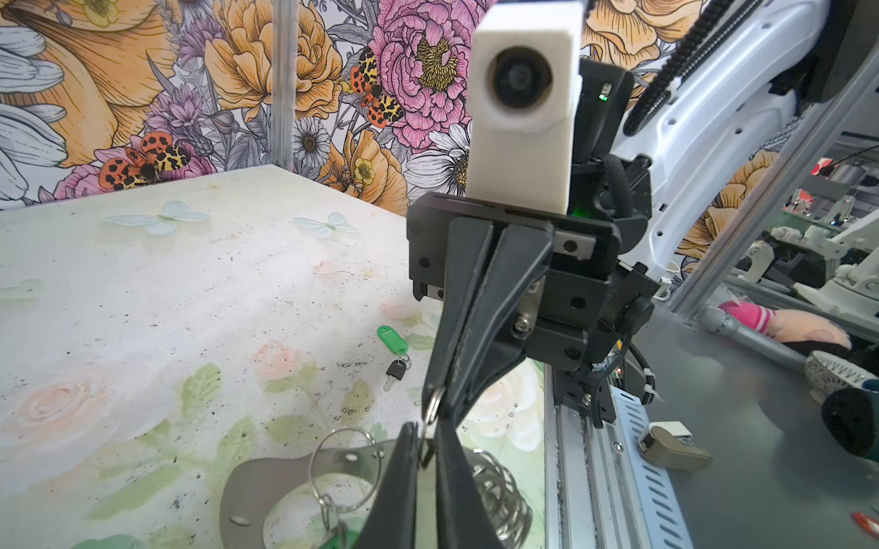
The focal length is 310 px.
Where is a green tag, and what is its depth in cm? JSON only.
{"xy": [389, 336], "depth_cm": 38.6}
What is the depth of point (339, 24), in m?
0.701
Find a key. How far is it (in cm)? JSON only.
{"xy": [395, 372], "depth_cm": 34.1}
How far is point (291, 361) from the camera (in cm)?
32.2
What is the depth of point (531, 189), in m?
0.142
